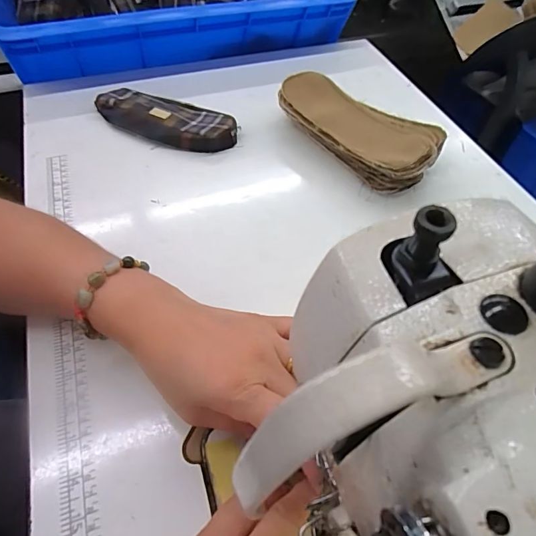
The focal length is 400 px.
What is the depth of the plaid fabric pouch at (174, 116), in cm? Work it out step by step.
Edges: (94, 103), (237, 141)
Actual span ≈ 18.8 cm
Span in pixels = sqrt((237 - 94)^2 + (141 - 103)^2) = 148 px
Depth = focal length * actual span / span in pixels = 400 * 18.8 / 148 = 50.8 cm
